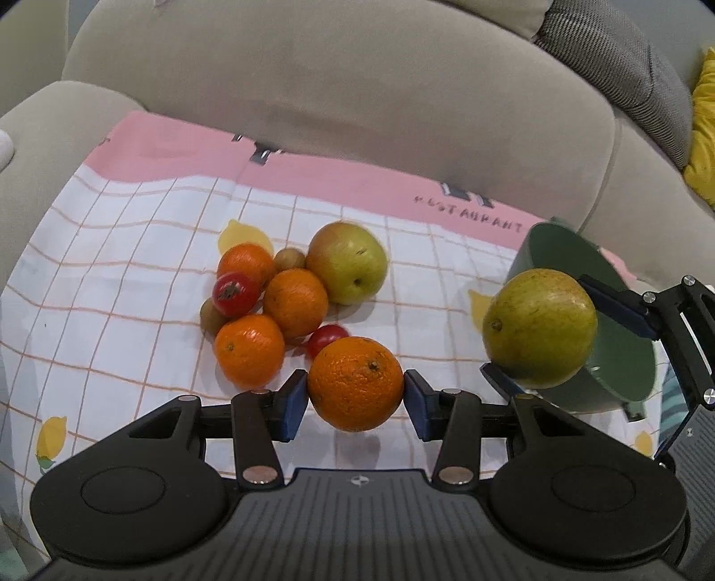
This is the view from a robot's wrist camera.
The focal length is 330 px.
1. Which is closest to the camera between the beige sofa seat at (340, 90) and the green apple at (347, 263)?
The green apple.
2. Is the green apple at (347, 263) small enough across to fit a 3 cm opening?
No.
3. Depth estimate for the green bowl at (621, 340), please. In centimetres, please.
Approximately 26.1 cm.
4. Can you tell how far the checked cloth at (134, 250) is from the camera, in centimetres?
Approximately 23.9 cm.
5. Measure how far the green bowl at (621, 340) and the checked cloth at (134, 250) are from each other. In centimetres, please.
Approximately 47.0 cm.
